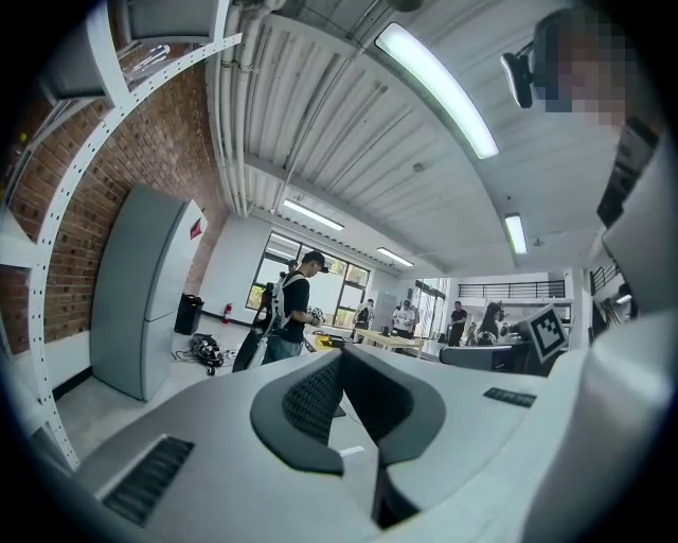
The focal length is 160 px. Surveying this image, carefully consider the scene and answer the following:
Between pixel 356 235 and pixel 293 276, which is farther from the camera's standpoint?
pixel 356 235

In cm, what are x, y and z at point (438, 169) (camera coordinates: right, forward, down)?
(116.9, 155.7, -120.3)

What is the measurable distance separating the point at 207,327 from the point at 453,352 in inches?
140.45

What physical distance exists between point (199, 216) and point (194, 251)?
0.333 m

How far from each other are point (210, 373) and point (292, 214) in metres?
3.479

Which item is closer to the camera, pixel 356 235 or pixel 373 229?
pixel 373 229

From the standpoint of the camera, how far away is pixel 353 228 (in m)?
3.663

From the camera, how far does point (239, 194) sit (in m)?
2.643

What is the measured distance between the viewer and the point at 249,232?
3.624 metres

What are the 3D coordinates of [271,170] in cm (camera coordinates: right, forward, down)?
(-103.9, 208.6, -150.3)

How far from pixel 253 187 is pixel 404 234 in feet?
10.837

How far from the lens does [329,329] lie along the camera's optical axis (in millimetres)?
4589

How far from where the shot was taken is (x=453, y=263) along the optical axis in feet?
12.761

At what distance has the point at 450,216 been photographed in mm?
2281

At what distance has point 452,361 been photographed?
0.182 meters

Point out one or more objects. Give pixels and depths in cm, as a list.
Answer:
- person [289,311]: 118.8 cm

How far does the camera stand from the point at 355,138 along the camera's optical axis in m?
1.494

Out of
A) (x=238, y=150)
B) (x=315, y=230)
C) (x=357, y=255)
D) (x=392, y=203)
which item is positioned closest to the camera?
(x=238, y=150)
